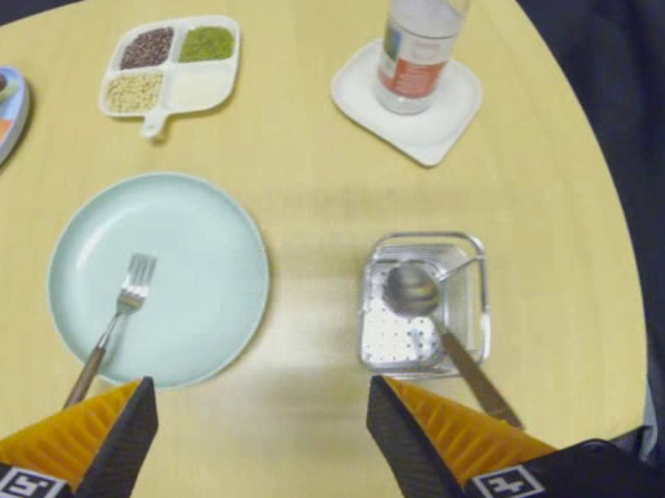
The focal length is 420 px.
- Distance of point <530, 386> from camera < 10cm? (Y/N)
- N
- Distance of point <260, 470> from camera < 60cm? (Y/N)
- Y
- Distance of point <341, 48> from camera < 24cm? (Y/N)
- N
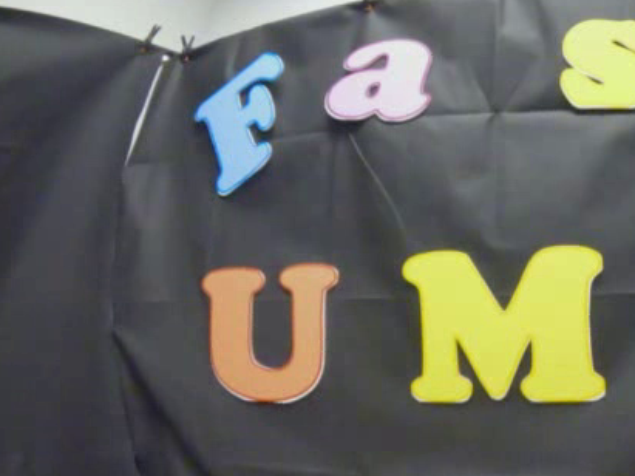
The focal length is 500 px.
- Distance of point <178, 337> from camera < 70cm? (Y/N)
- N
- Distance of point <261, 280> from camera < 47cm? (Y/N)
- N
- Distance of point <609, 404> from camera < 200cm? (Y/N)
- Y
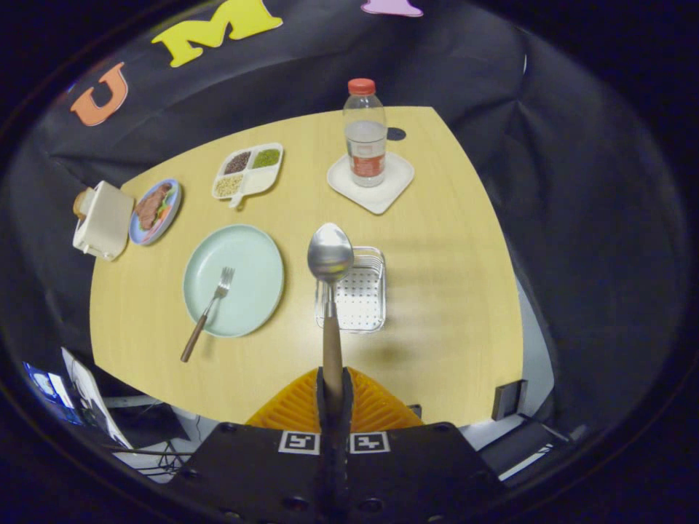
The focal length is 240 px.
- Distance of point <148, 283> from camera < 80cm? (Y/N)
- Y
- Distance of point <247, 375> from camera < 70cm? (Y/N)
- Y
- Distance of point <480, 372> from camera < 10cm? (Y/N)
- N
